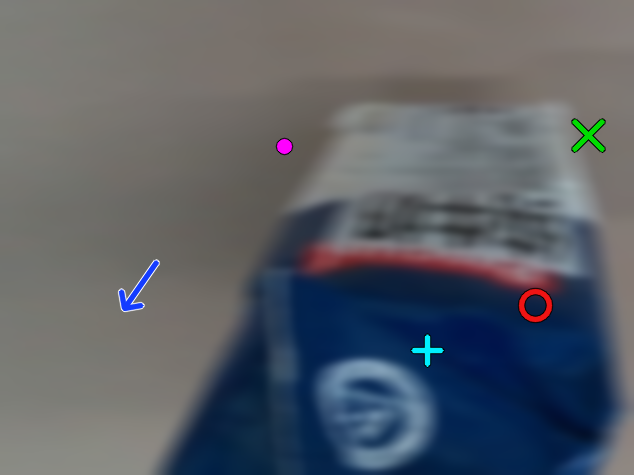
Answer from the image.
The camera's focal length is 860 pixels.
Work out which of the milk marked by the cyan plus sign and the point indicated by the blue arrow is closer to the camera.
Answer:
The milk marked by the cyan plus sign.
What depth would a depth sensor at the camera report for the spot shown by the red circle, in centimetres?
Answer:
Around 14.0 centimetres.
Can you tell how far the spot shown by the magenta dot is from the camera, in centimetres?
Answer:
Around 39.4 centimetres.
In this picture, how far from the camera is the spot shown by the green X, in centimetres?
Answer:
Around 35.5 centimetres.
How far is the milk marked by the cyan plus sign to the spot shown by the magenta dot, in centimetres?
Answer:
Around 26.9 centimetres.
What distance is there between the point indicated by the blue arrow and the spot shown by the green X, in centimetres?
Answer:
Around 24.9 centimetres.
